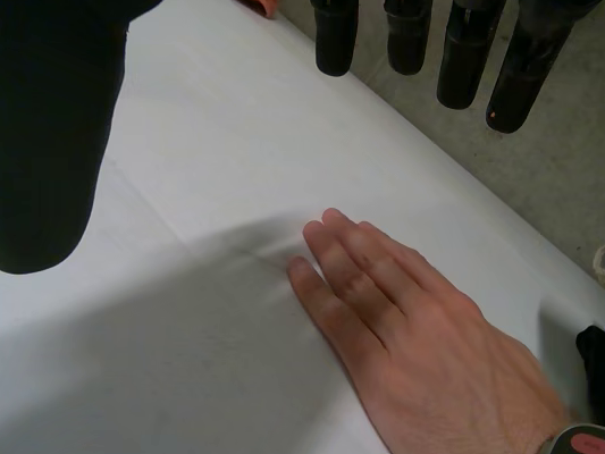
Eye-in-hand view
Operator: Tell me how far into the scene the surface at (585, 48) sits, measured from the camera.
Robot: 22 in
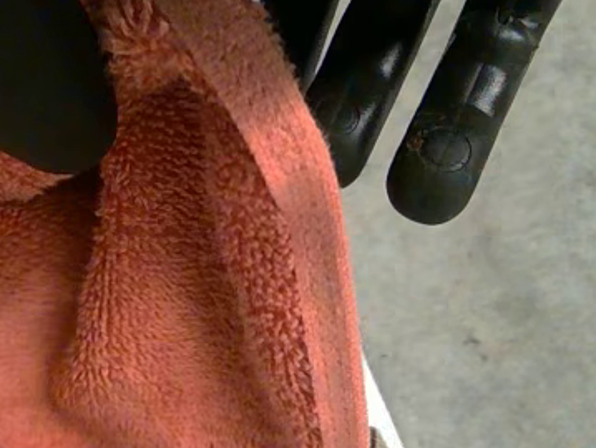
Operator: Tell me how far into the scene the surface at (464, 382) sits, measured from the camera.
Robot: 26 in
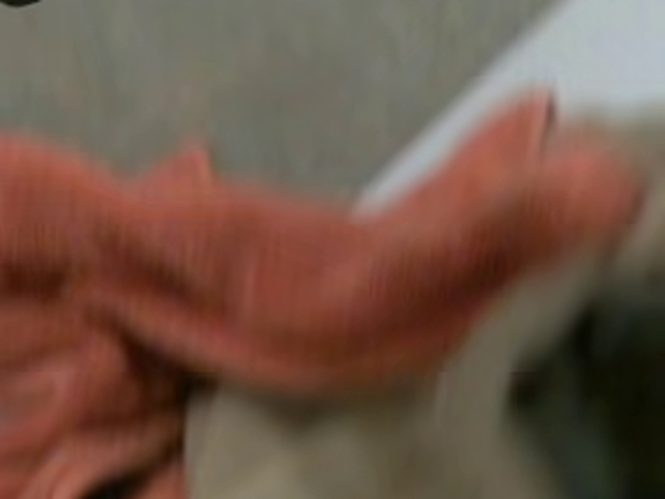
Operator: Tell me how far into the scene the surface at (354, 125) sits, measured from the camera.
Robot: 23 in
